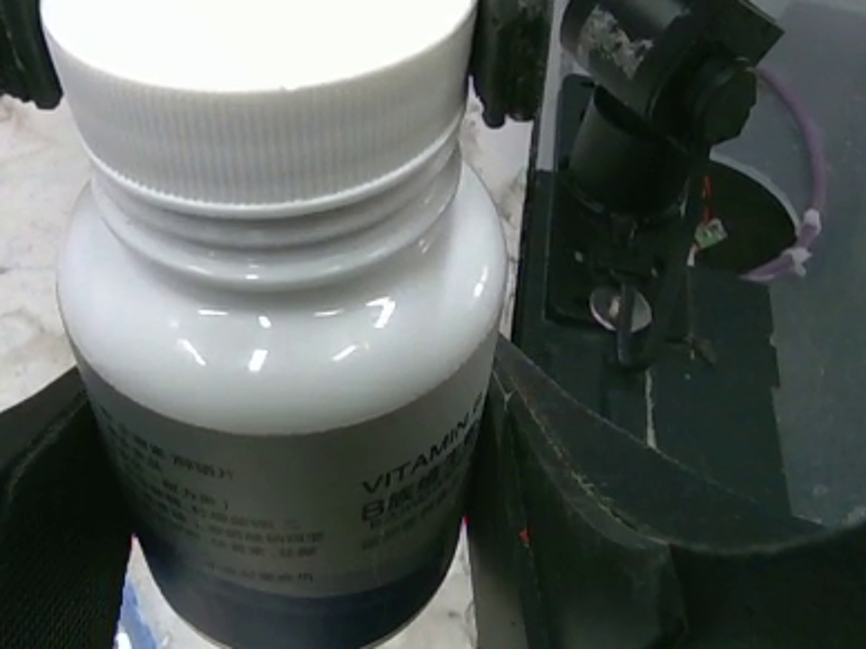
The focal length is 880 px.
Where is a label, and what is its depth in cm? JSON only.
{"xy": [342, 509], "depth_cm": 9.4}
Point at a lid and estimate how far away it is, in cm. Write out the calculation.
Position in the image: (257, 27)
Edge pixels: (47, 41), (469, 41)
Size in the image = 469 - 47 = 422 px
True size ≈ 3.4 cm
Depth = focal length · true size / size in the image = 880 · 3.4 / 422 = 7.1 cm
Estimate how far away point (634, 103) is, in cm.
39.2
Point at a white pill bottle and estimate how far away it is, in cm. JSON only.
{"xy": [282, 275], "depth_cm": 7.7}
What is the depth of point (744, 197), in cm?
50.7
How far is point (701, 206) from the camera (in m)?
0.48
